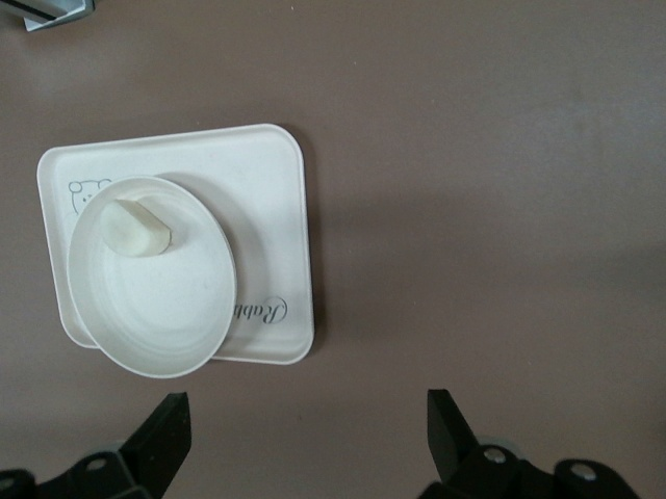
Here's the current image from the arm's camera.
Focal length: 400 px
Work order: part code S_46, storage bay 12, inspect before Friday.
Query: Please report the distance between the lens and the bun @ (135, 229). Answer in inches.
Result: Looking through the camera, the bun @ (135, 229) is about 14.5 inches away.
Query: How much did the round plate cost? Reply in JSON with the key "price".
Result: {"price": "can't tell from the photo"}
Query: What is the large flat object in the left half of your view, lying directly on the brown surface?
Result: It is a white rectangular tray with rounded corners.
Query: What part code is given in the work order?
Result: The part code is S_46.
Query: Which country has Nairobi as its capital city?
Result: Nairobi is the capital of Kenya.
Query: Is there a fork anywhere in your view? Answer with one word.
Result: No
